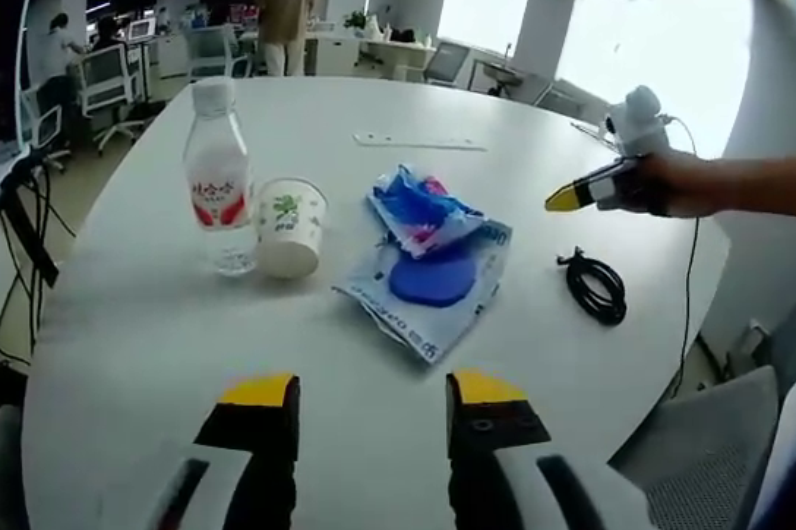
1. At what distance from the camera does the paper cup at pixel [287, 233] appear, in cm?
24.9 cm.
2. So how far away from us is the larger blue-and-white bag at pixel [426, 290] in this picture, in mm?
281 mm.
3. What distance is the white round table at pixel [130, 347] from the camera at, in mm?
189 mm.
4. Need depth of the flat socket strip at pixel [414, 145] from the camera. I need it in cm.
56.3 cm.
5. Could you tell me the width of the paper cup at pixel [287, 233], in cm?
5.9 cm.
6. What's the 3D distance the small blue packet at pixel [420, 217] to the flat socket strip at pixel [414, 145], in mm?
274 mm.
